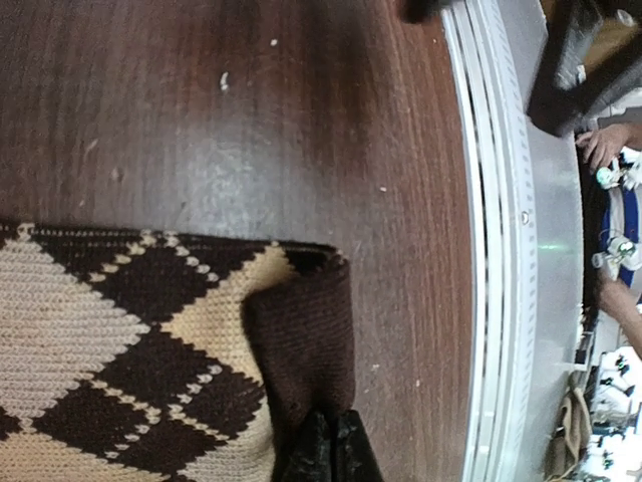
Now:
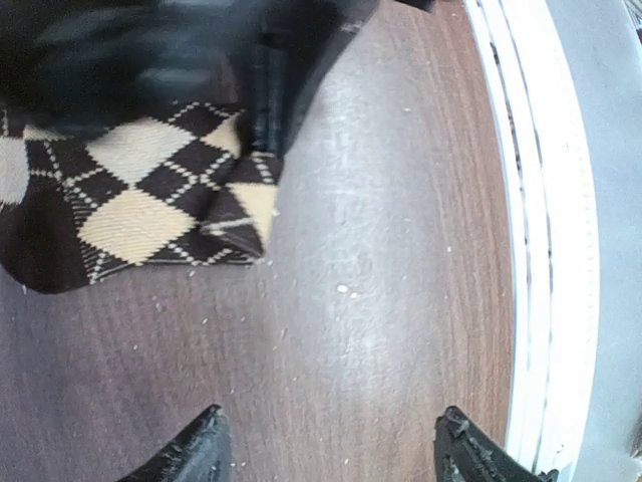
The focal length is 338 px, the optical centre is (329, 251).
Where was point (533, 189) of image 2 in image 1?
[495, 274]
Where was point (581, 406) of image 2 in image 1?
[510, 465]
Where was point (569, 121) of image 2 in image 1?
[524, 181]
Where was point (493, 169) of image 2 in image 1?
[464, 261]
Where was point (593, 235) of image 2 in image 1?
[533, 305]
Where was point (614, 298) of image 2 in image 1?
[540, 358]
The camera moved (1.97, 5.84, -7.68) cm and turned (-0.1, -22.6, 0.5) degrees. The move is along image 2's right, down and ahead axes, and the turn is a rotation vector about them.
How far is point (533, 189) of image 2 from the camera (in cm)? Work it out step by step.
Match in image 1: (495, 274)
Lens distortion: too large to triangulate
Depth: about 21.6 cm
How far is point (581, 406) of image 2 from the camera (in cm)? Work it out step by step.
Match in image 1: (510, 465)
Lens distortion: too large to triangulate
Depth: about 24.5 cm
